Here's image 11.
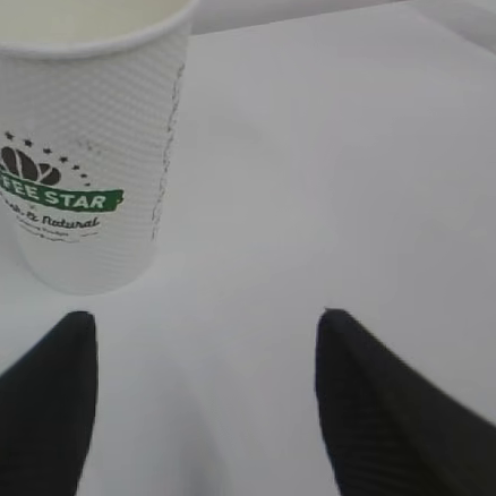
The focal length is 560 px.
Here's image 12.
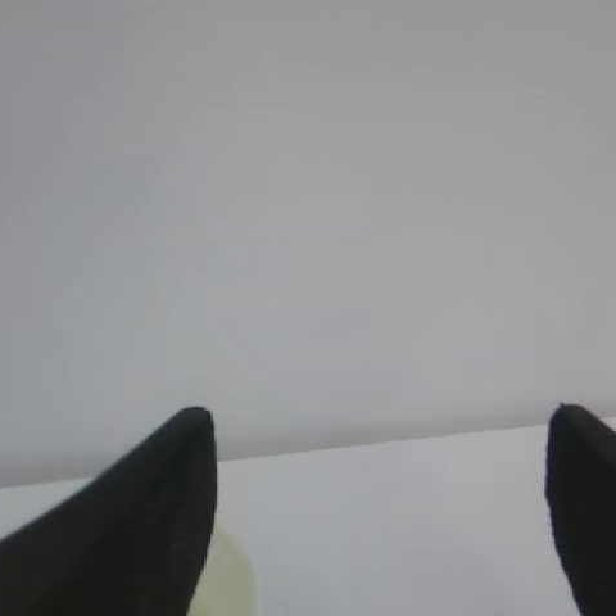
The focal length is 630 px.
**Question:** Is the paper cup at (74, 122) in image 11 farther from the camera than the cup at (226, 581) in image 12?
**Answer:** No

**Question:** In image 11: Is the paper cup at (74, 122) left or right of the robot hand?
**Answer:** Left

